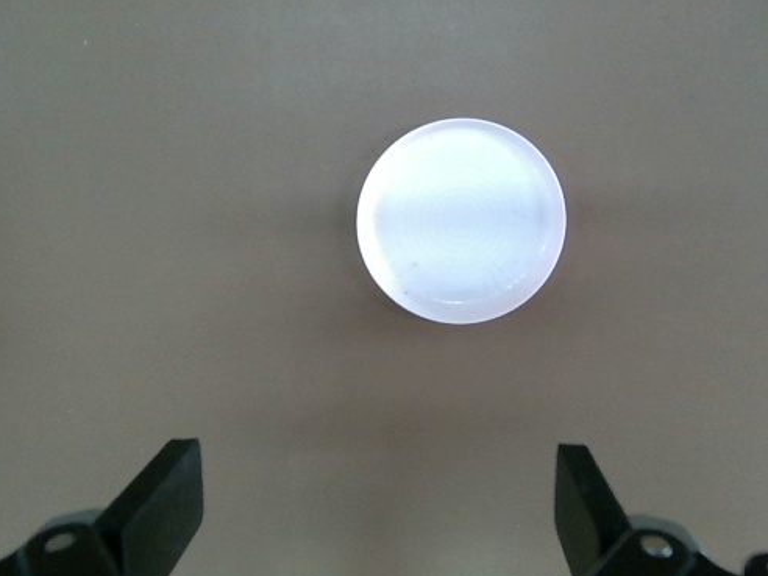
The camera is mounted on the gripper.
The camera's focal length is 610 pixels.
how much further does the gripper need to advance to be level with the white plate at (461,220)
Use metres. 0.387 metres
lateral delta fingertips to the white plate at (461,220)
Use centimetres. 4.8 centimetres right
